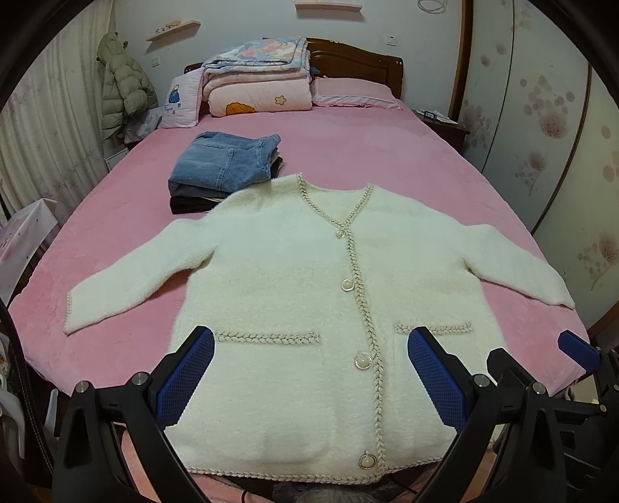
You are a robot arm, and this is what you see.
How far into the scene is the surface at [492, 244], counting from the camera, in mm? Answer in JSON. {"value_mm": 435}
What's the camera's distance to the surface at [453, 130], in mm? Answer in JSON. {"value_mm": 1397}
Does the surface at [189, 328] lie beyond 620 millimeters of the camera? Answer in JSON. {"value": false}
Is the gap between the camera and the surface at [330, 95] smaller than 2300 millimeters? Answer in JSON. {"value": true}
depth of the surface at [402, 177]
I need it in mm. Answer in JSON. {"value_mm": 666}
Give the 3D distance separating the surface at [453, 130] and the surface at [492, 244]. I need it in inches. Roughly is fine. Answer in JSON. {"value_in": 61}
